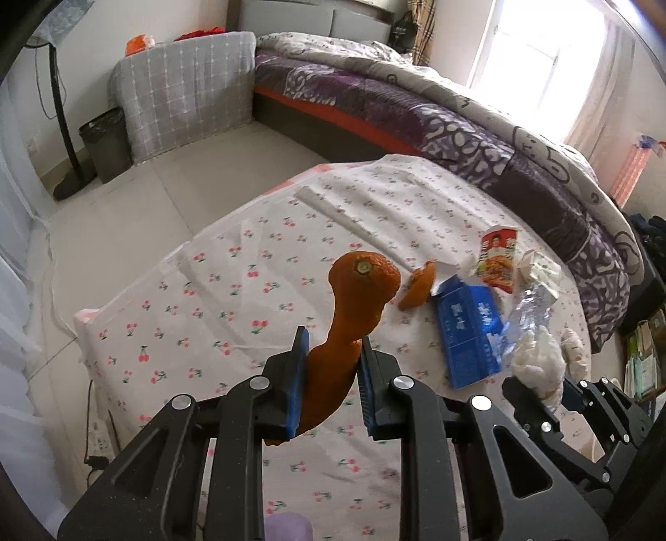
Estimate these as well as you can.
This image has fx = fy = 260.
Question: Range to pixel (432,366) (millimetres)?
Answer: 243 millimeters.

Question: Range to pixel (381,110) (millimetres)?
Answer: 640 millimeters.

Question: Range to pixel (319,70) (millimetres)?
Answer: 782 millimeters.

Question: Range to pixel (122,302) (millimetres)?
Answer: 222 millimeters.

Question: Range to pixel (526,412) (millimetres)?
Answer: 106 millimeters.

Question: Range to pixel (275,233) (millimetres)?
Answer: 318 millimeters.

Question: How far away does pixel (465,157) sit from the point where this was shot (millimetres)?
Answer: 542 millimeters.

